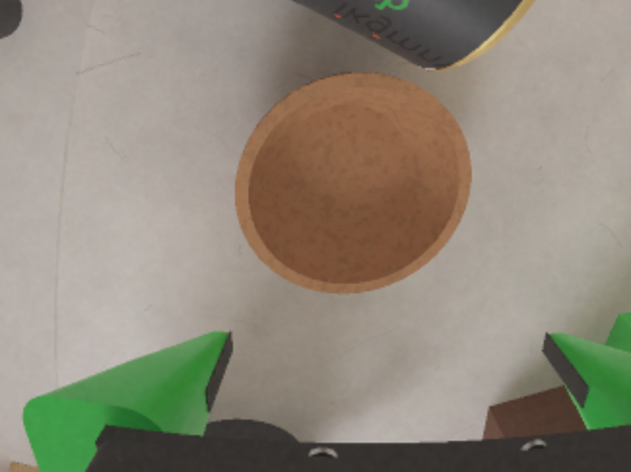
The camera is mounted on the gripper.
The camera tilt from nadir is 30 degrees.
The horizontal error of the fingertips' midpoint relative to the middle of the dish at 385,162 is 0.6 in.
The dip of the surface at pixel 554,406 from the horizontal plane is 90 degrees.
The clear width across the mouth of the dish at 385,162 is 3.0 in.
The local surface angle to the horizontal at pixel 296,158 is 0 degrees.
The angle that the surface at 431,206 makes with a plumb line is 24 degrees.
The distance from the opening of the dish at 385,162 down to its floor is 1.0 in.
